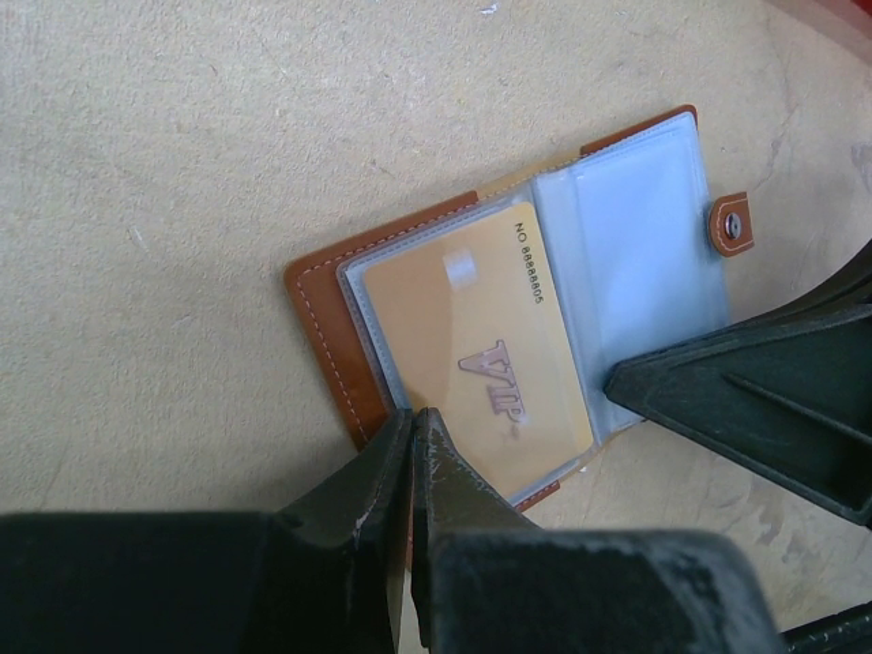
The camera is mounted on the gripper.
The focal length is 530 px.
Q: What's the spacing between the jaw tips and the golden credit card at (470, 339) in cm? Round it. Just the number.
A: 3
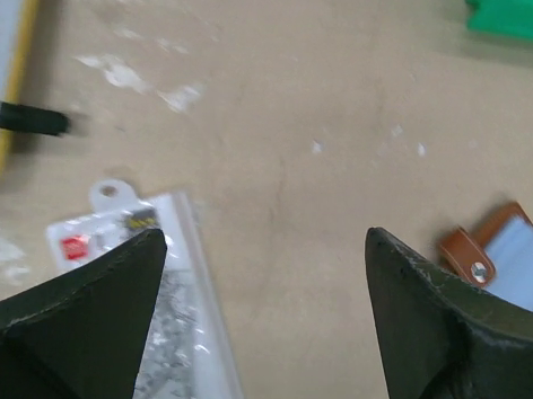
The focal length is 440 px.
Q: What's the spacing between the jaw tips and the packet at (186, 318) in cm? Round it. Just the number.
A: 15
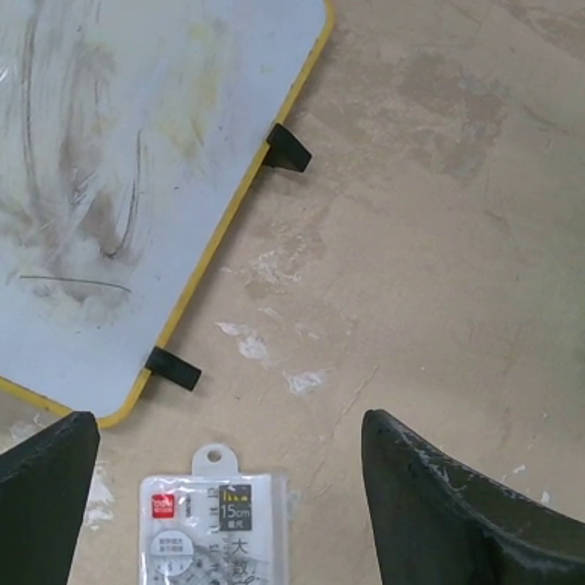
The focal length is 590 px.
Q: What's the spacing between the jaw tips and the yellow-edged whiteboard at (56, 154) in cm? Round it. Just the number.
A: 19
